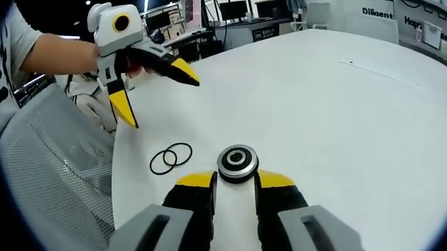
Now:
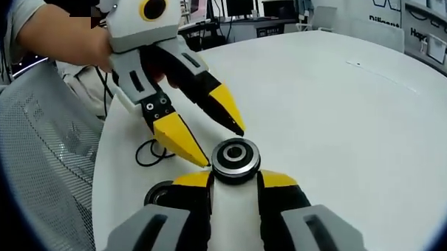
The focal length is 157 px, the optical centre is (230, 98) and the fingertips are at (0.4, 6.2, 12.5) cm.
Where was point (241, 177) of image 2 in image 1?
[241, 178]
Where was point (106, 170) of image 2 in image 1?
[123, 180]
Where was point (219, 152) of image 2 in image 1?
[223, 157]
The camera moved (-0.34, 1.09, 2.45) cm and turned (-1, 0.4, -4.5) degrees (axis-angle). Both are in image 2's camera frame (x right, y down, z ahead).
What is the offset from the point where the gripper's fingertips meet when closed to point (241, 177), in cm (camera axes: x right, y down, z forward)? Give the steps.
Same point in image 1: (241, 178)
Lens distortion: small
Without the rotation = (241, 178) rotated by (1, -0.4, 4.5) degrees = (234, 175)
Parallax in x = 234 - 241 = -7 px, too small to triangulate
Estimated depth: about 11.4 cm
Right of the camera: about 0.9 cm
Down from the camera: about 6.3 cm
Offset = (right, down, depth) - fingertips = (0.9, 6.3, 11.4) - (0.4, 6.2, 12.5) = (0.5, 0.1, -1.1) cm
Would the fingertips close on that exact spot? yes
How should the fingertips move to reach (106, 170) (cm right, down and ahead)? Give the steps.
Same point in image 1: (123, 180)
Lens distortion: too large to triangulate
Estimated depth: about 13.5 cm
Right of the camera: about -15.5 cm
Down from the camera: about 9.1 cm
Offset = (right, down, depth) - fingertips = (-15.5, 9.1, 13.5) - (0.4, 6.2, 12.5) = (-15.9, 2.9, 1.0) cm
Would the fingertips close on that exact spot? no
